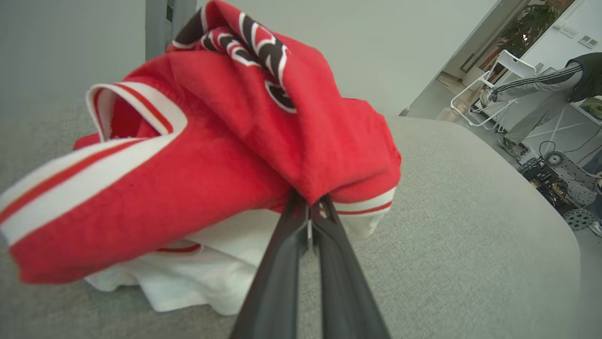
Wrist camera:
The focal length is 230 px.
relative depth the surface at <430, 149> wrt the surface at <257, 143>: 0.33 meters
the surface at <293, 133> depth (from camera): 0.09 meters
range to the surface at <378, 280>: 0.19 meters
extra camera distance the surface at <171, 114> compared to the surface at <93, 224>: 0.02 meters
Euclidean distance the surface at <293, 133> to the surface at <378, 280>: 0.16 meters
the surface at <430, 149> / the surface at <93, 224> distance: 0.47 meters
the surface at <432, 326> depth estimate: 0.18 meters
